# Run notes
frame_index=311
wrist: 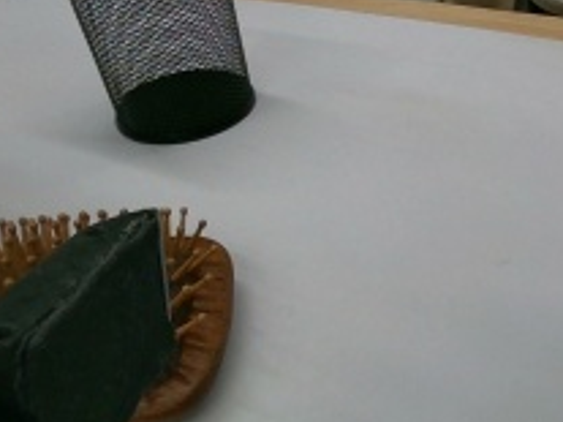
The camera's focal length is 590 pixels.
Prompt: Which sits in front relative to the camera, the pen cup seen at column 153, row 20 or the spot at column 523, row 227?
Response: The spot at column 523, row 227.

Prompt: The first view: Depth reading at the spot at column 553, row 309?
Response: 0.202 metres.

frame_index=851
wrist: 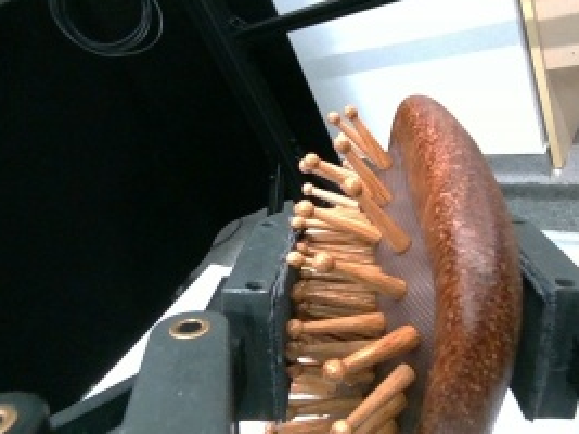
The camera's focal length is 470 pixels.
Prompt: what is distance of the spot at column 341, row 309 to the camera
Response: 0.093 metres.

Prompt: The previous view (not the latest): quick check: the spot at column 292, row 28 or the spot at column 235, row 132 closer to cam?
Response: The spot at column 235, row 132.

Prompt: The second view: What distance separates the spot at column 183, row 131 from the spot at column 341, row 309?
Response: 1.438 metres.

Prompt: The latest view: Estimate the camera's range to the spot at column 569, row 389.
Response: 0.075 metres.

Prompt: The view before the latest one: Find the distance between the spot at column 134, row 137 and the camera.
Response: 0.343 metres.

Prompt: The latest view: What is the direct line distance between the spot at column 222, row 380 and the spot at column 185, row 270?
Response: 1.515 metres.

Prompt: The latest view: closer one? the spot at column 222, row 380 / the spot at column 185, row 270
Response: The spot at column 222, row 380.

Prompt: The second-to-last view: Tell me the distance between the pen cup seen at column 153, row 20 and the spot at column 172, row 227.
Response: 0.103 metres.

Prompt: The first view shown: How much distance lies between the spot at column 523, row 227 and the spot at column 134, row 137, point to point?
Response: 0.216 metres.

